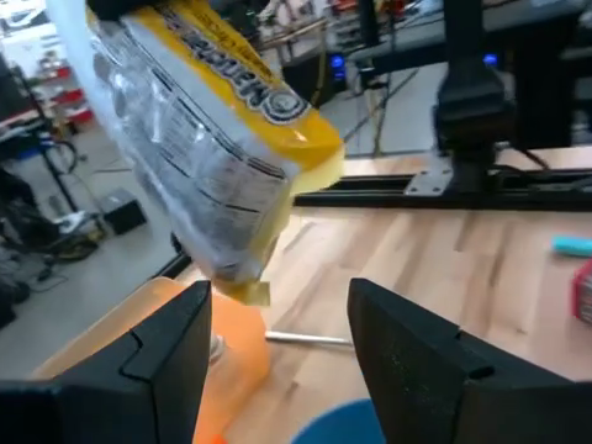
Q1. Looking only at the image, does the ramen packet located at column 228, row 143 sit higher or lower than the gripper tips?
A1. In the image, the ramen packet located at column 228, row 143 appears higher than the gripper tips.

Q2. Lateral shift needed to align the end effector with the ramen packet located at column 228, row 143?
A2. Approximately 1.5 centimetres left.

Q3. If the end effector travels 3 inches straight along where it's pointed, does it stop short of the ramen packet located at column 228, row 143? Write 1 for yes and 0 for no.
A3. 0

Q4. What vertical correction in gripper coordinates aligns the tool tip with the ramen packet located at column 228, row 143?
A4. It's 3.7 centimetres up in the gripper's frame.

